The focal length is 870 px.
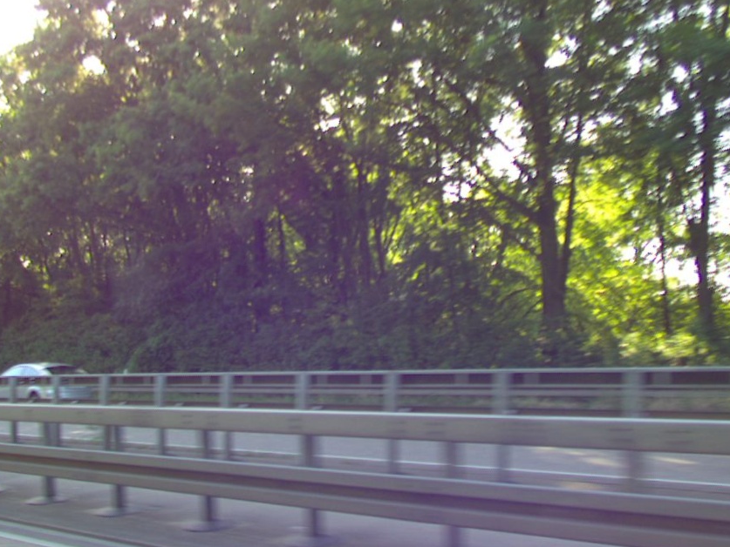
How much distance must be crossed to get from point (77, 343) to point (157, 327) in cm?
581

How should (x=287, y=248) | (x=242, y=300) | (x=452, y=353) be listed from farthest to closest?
(x=287, y=248) > (x=242, y=300) > (x=452, y=353)

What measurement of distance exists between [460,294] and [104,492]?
19098mm

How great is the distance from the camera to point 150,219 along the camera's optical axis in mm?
34235

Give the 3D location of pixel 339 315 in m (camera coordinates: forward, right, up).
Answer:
(30.44, -0.93, -1.45)

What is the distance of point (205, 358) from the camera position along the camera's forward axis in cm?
3241

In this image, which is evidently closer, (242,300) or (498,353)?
(498,353)

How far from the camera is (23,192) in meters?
31.5

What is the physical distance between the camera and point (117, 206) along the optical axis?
33.7m

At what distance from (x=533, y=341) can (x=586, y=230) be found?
922 centimetres

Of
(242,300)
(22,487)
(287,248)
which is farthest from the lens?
(287,248)

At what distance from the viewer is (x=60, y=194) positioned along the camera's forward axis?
30.7m

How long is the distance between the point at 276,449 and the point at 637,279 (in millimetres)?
24197

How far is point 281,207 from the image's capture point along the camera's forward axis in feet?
110

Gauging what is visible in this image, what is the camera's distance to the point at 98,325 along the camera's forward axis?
124 feet

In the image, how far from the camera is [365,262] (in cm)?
3096

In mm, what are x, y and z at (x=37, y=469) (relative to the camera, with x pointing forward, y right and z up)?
(8704, -3410, -1972)

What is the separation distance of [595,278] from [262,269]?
1292 cm

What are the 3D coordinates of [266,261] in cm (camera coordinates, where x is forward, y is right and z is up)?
(3669, -418, 45)

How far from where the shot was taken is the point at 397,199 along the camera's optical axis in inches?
1153

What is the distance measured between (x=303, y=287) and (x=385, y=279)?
13.1ft

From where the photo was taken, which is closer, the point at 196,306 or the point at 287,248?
the point at 196,306

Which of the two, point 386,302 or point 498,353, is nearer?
point 498,353
